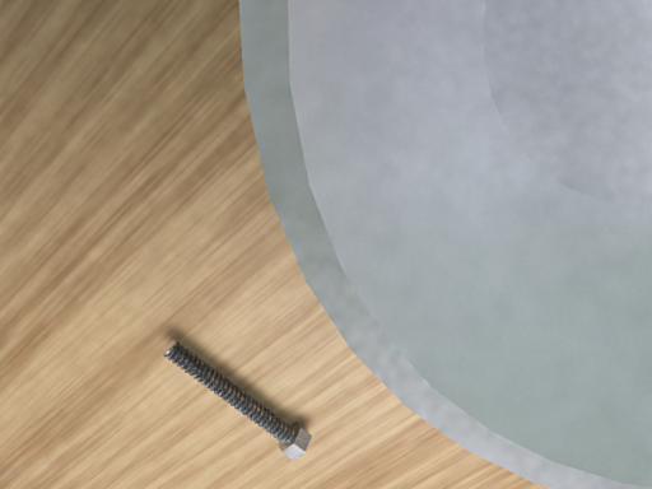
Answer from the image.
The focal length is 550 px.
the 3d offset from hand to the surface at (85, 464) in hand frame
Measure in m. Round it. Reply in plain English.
Approximately 0.03 m left, 0.01 m down and 0.01 m forward.
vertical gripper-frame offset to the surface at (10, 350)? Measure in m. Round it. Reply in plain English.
Approximately 0.01 m up.
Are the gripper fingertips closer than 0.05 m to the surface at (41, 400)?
Yes
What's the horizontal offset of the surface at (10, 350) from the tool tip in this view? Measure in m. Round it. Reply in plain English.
0.04 m left or so.
